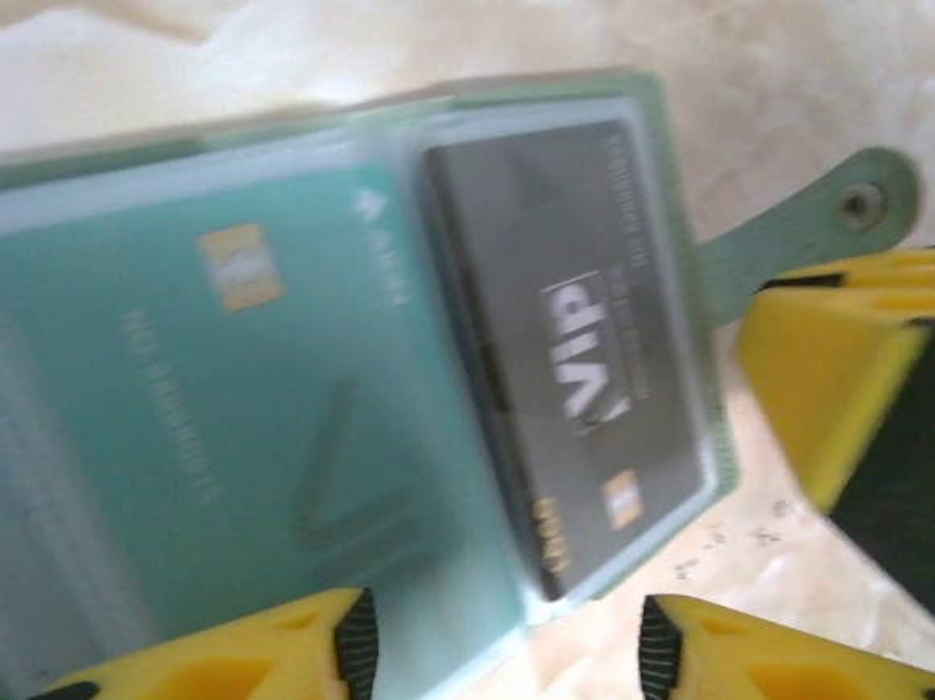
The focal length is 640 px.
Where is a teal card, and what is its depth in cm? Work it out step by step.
Location: (242, 403)
Endpoints: (36, 488), (467, 408)
Apparent size = √((467 - 36)² + (488 - 408)²) = 438 px
Actual size ≈ 6.4 cm
Depth = focal length × actual size / apparent size = 640 × 6.4 / 438 = 9.4 cm
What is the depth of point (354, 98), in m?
0.11
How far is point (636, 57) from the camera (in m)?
0.15
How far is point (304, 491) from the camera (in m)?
0.10
